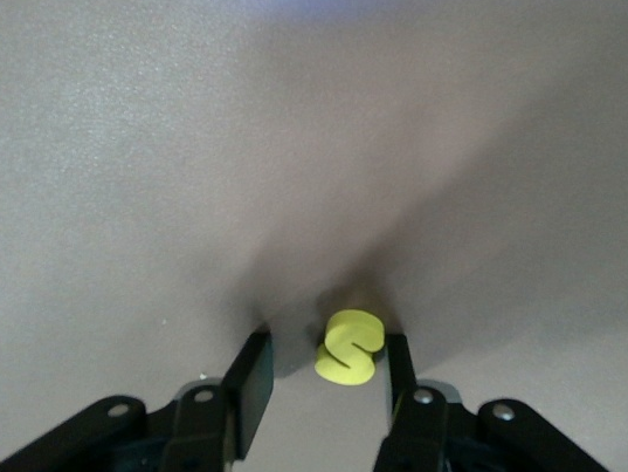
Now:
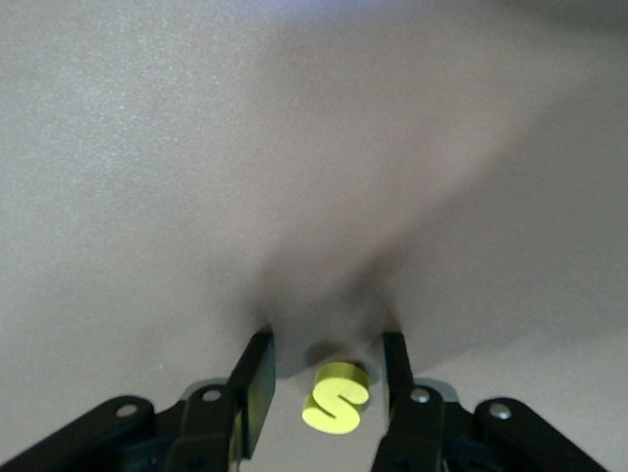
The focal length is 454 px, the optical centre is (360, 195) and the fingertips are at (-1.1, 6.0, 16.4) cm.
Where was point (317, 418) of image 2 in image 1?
[330, 369]
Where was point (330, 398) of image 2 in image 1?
[343, 346]
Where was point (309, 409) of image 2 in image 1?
[321, 359]
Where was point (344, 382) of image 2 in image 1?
[357, 328]
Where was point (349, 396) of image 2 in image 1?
[363, 343]
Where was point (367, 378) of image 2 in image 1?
[381, 329]
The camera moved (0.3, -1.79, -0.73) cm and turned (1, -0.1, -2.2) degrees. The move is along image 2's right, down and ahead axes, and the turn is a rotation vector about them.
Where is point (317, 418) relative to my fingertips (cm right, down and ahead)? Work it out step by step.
Match in image 1: (330, 369)
Lens distortion: small
With the camera's turn undone = (330, 369) rotated by (-1, 0.1, 2.2) degrees = (324, 377)
Parallax in y = 377 − 418 = -41 px
Pixels from centre = 377 − 195 = 182 px
Depth = (focal length × move down − pixels from centre × move ahead) ÷ parallax = (454 × (-1.79) − 182 × (-0.73)) ÷ (-41) = (-812.66 − (-132.86)) ÷ (-41) = -679.8 ÷ (-41) = 16.6 cm
Right of the camera = (x − centre x) × depth ÷ focal length = (317 − 360) × 16.6 ÷ 454 = -1.6 cm
Down from the camera = (y − centre y) × depth ÷ focal length = (418 − 195) × 16.6 ÷ 454 = 8.2 cm
From the fingertips = (right, down, depth) − fingertips = (-1.6, 8.2, 16.6) − (-1.1, 6.0, 16.4) = (-0.5, 2.2, 0.2) cm
Is that point where the fingertips would close? no
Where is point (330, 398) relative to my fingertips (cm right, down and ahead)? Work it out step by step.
Match in image 1: (343, 346)
Lens distortion: small
With the camera's turn undone = (343, 346) rotated by (-1, 0.1, 2.2) degrees = (338, 354)
Parallax in y = 354 − 398 = -44 px
Pixels from centre = 354 − 195 = 159 px
Depth = (focal length × move down − pixels from centre × move ahead) ÷ parallax = (454 × (-1.79) − 159 × (-0.73)) ÷ (-44) = (-812.66 − (-116.07)) ÷ (-44) = -696.59 ÷ (-44) = 15.8 cm
Right of the camera = (x − centre x) × depth ÷ focal length = (330 − 360) × 15.8 ÷ 454 = -1.0 cm
Down from the camera = (y − centre y) × depth ÷ focal length = (398 − 195) × 15.8 ÷ 454 = 7.1 cm
From the fingertips = (right, down, depth) − fingertips = (-1.0, 7.1, 15.8) − (-1.1, 6.0, 16.4) = (0.1, 1.1, -0.6) cm
Is that point where the fingertips would close? maybe
